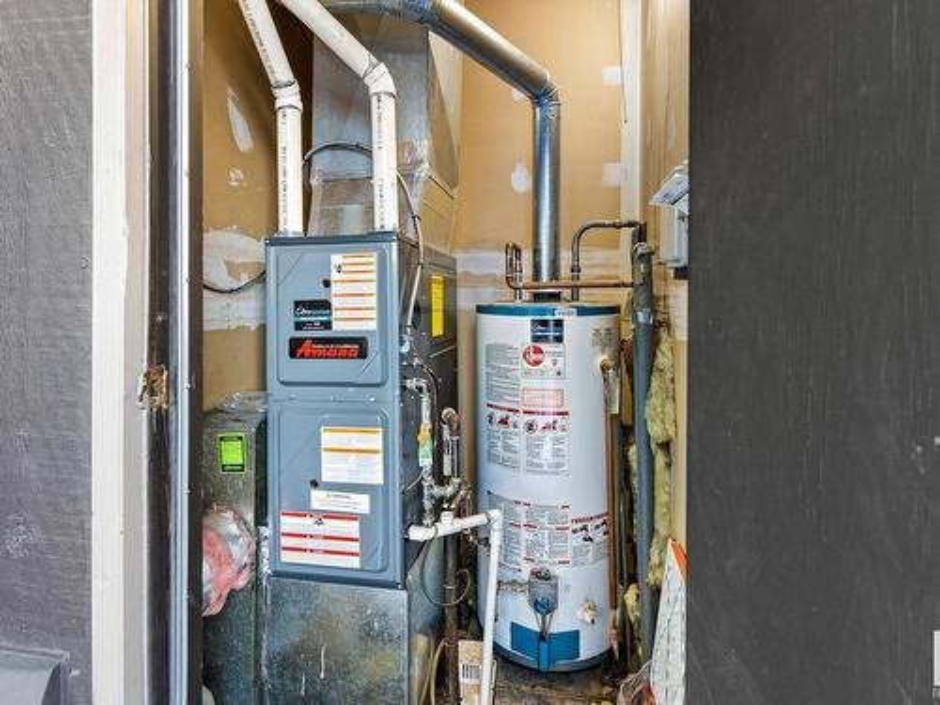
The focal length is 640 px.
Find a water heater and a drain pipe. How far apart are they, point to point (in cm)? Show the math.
Water heater: at (546, 476), depth ≈ 228.5 cm
Drain pipe: at (643, 433), depth ≈ 206.0 cm
Offset in the image plane ≈ 34.0 cm
Depth offset = 228.5 − 206.0 = 22.5 cm
Distance = √(offset in the image plane² + depth offset²) = √(34.0² + 22.5²) = 40.8 cm
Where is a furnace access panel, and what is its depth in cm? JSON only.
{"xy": [346, 403], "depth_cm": 191.2}
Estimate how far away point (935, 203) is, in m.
0.668
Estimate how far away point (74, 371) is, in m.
0.968
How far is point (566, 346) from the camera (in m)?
2.261
